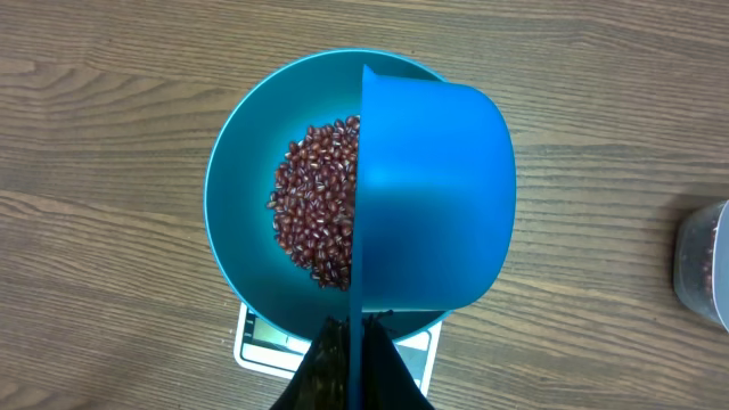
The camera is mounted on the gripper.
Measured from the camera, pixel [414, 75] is 21.0 cm away.
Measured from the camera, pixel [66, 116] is 33.4 cm away.
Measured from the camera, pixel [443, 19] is 31.5 cm away.
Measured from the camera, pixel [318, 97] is 24.6 cm away.
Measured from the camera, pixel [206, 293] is 30.8 cm away.
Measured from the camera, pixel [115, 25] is 33.9 cm away.
